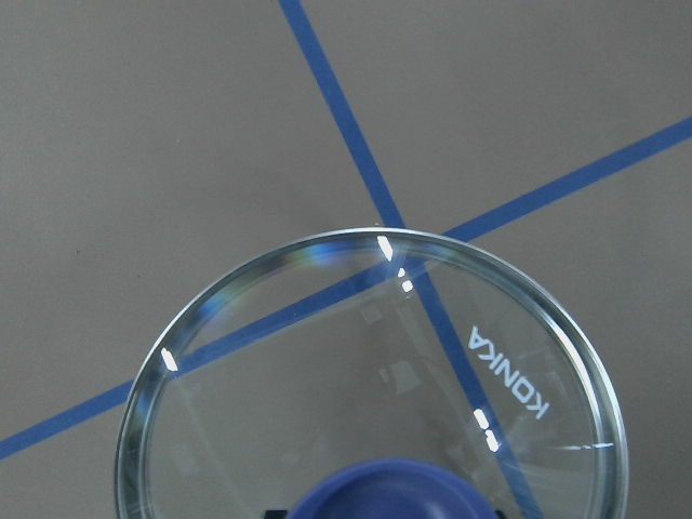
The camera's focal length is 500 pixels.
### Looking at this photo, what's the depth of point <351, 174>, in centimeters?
27.1 cm

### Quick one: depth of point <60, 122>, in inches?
10.8 in

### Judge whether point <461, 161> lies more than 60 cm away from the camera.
Nope

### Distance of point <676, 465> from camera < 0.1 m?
Nope

